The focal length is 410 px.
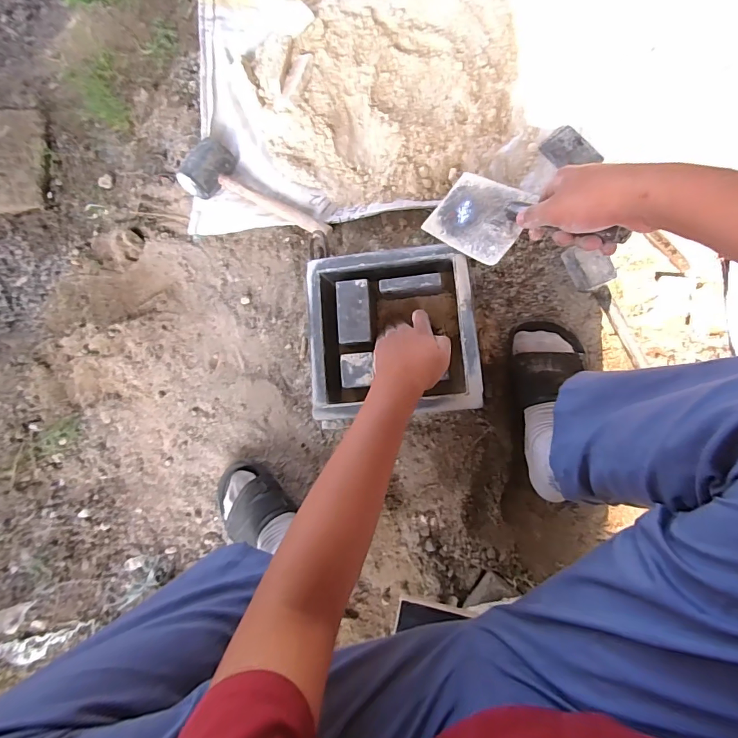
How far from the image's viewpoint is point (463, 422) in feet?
2.22

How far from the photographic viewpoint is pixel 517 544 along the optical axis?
2.135 feet

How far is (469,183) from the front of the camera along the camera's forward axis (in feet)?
1.80

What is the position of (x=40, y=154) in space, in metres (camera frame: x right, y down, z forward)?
(-0.637, -0.426, 0.820)

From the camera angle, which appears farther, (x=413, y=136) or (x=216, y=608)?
(x=413, y=136)

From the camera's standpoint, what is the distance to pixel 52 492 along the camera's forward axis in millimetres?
809

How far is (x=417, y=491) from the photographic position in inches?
26.51

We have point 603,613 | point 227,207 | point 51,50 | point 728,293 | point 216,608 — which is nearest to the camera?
point 603,613

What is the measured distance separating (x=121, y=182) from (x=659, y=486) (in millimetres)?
1004

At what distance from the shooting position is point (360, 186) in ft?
2.38

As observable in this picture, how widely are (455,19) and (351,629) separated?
1.06m

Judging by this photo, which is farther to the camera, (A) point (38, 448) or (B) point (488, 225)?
(A) point (38, 448)

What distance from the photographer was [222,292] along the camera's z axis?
2.575 feet

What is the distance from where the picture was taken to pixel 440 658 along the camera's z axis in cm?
41.6

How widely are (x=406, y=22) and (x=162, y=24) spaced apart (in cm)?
50.2

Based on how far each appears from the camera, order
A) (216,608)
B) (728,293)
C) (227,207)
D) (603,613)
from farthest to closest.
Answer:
(227,207) → (728,293) → (216,608) → (603,613)

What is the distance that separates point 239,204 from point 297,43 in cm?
30.4

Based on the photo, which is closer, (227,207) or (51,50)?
(227,207)

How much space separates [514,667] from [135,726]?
308 mm

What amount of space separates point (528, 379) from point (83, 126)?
0.98 meters

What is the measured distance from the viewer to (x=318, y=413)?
602mm

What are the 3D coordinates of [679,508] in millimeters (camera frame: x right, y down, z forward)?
(246, 108, 311)

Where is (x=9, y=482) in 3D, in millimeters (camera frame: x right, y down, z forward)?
(-635, 195, 799)
